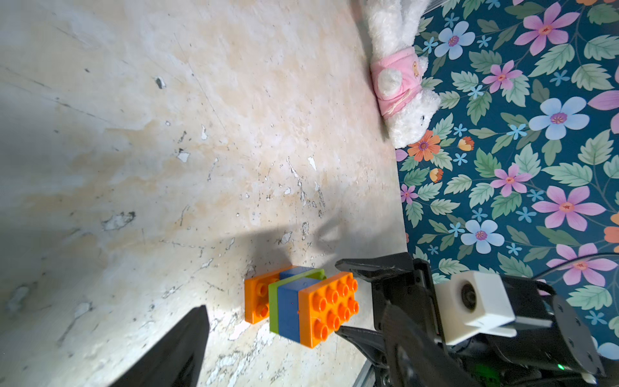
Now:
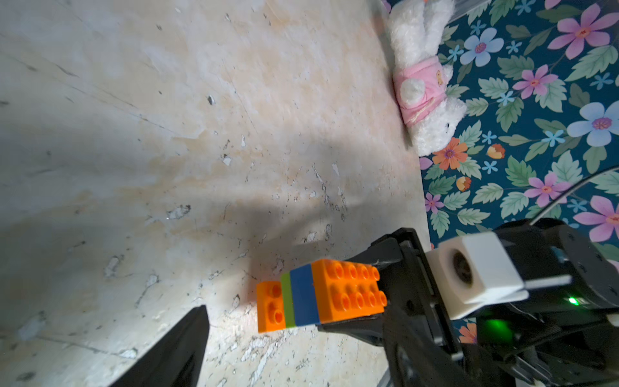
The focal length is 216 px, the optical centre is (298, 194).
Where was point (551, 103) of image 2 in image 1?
[515, 98]
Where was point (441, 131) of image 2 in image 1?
[417, 123]
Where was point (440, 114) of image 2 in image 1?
[416, 107]
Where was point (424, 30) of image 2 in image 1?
[402, 19]
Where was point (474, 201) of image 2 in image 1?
[445, 192]
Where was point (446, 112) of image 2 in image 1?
[421, 104]
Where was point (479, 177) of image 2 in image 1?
[450, 169]
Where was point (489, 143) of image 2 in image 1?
[460, 136]
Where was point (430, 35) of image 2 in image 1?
[407, 24]
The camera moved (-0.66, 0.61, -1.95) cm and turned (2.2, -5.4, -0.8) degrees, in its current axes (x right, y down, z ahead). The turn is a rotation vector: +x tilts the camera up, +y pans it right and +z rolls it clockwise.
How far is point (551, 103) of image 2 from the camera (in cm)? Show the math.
Same point in image 1: (515, 98)
Lens distortion: small
Without the rotation = (515, 98) rotated by (-2.2, 5.4, 0.8) degrees = (557, 101)
Disparity in x = 557 - 551 = 6 px, too small to triangulate
Depth by eye: about 51.9 cm
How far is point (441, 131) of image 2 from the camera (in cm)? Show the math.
Same point in image 1: (417, 123)
Lens distortion: small
Without the rotation = (417, 123) rotated by (-2.2, 5.4, 0.8) degrees = (444, 130)
Disparity in x = 444 - 441 = 3 px, too small to triangulate
Depth by eye: about 50.2 cm
